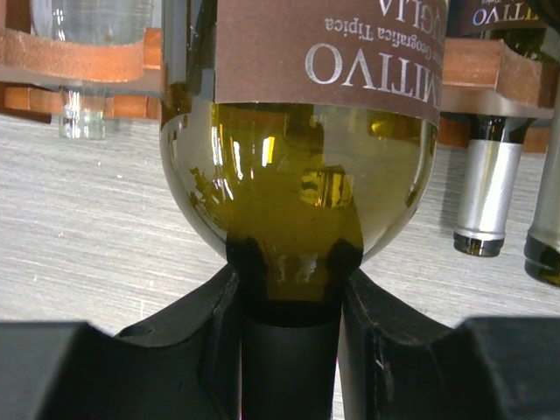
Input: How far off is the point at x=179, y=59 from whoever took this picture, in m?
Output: 0.09 m
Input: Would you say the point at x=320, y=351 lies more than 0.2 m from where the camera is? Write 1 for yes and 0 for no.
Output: 0
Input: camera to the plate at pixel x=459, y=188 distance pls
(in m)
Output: not in view
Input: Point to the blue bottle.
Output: not in the image
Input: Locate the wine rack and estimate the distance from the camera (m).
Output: x=64, y=57, 0.17 m
